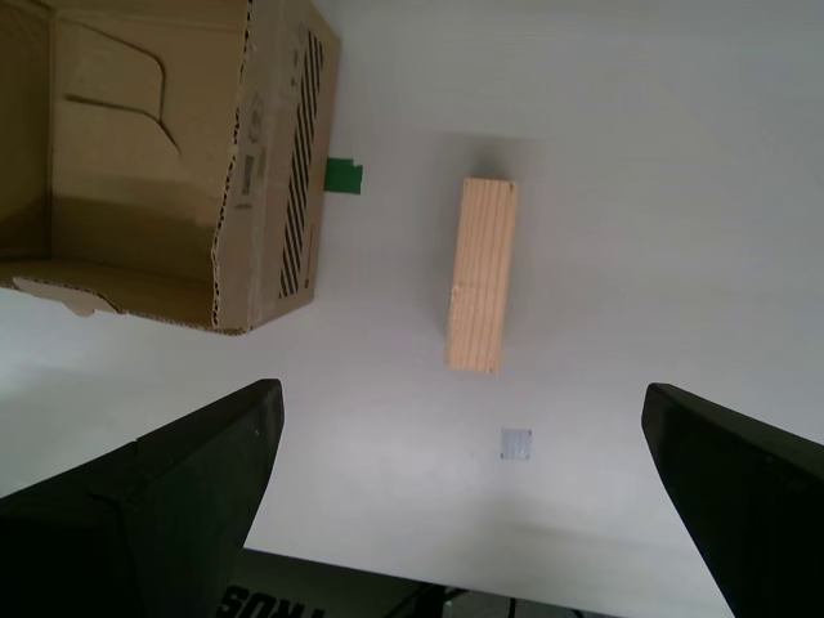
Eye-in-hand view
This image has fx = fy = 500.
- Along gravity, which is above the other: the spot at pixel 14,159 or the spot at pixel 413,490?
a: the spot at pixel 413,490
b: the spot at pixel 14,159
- b
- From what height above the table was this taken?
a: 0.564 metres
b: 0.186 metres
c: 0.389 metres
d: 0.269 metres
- c
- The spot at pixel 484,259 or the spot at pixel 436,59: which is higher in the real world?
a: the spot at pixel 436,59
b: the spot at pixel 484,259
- b
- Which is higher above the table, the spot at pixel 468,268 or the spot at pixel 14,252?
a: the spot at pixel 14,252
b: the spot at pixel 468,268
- b
